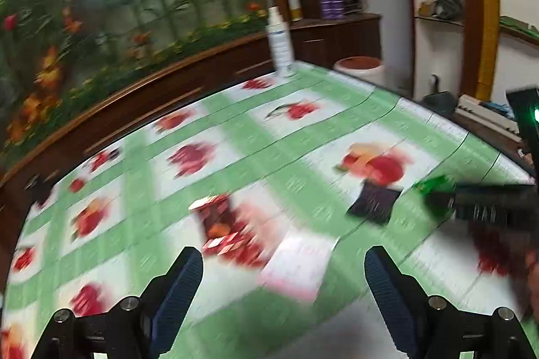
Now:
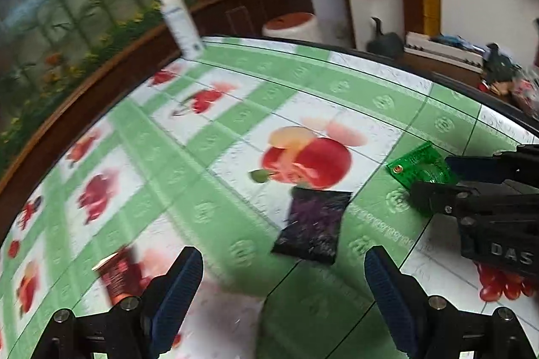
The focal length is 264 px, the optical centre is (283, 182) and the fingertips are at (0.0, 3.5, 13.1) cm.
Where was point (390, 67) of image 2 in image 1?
[439, 117]
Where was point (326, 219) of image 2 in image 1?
[384, 202]
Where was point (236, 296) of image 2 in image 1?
[316, 237]
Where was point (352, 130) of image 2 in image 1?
[405, 154]
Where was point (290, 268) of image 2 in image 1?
[356, 225]
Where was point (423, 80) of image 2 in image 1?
[462, 130]
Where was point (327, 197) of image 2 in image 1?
[385, 191]
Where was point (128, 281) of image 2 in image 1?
[223, 221]
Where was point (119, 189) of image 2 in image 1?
[217, 157]
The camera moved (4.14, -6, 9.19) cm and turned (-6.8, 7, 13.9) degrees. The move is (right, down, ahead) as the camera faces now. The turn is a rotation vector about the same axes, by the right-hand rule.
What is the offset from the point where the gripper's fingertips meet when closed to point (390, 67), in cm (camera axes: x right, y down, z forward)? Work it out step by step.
Match in image 1: (439, 117)
Lens distortion: too large to triangulate
Estimated depth ≈ 25.9 cm
Right of the camera ≈ 12.1 cm
Down from the camera ≈ -13.0 cm
From the fingertips = (right, down, depth) - fingertips = (12.1, -13.0, 25.9) - (0.0, 3.5, 13.1) = (12.1, -16.5, 12.8) cm
Would the fingertips close on that exact spot? no
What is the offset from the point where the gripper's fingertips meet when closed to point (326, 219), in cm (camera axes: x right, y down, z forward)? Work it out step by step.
Match in image 1: (384, 202)
Lens distortion: small
With the camera's turn undone = (384, 202) rotated by (6.8, -7, -13.9) degrees = (347, 151)
Shift in y = 151 - 219 = -68 px
Pixels from centre = 151 - 182 = -31 px
Depth = (focal length * move down - pixels from centre * move ahead) / shift = (264 * (-6) - (-31) * 9.19) / (-68) = (-1584 - (-284.89)) / (-68) = -1299.11 / (-68) = 19.1 cm
Right of the camera = (x - centre x) * depth / focal length = (326 - 283) * 19.1 / 264 = 3.1 cm
Down from the camera = (y - centre y) * depth / focal length = (219 - 182) * 19.1 / 264 = 2.7 cm
From the fingertips = (right, down, depth) - fingertips = (3.1, 2.7, 19.1) - (0.0, 3.5, 13.1) = (3.1, -0.8, 6.0) cm
Would the fingertips close on that exact spot? no
